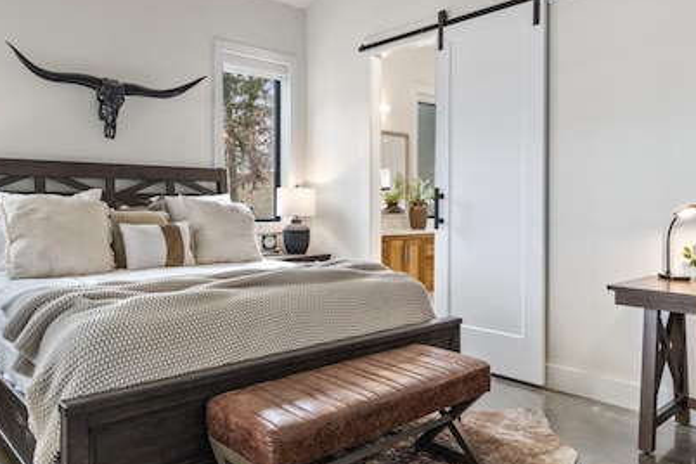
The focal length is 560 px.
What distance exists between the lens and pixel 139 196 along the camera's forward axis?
13.7 ft

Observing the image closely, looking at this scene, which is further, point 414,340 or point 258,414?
point 414,340

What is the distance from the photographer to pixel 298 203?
16.3 feet

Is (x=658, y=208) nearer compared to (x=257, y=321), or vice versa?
(x=257, y=321)

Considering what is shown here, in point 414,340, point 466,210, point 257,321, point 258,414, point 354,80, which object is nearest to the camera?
point 258,414

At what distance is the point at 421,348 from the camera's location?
272 centimetres

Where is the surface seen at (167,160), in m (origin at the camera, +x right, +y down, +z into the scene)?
(-1.50, -0.59, 4.43)

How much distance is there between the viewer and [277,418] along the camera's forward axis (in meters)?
1.83

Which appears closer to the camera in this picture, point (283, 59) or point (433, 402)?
point (433, 402)

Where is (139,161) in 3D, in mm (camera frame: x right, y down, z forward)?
(-1669, -559, 4263)

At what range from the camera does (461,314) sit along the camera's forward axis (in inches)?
170

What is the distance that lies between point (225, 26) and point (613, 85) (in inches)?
123

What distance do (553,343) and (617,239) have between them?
796 mm

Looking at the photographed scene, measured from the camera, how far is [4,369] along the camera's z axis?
233 cm

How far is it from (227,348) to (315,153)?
3.47m

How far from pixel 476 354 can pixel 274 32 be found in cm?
336

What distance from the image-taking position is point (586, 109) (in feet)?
11.9

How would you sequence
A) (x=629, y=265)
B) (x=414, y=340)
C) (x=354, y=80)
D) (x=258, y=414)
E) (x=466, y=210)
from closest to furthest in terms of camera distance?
(x=258, y=414), (x=414, y=340), (x=629, y=265), (x=466, y=210), (x=354, y=80)

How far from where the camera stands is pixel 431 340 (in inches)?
118

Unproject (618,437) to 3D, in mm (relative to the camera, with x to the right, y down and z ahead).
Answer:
(1366, 1041, 3132)

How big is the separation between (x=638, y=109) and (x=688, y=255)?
865mm

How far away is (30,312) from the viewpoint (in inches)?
82.2

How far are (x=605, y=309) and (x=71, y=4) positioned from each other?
13.7 feet
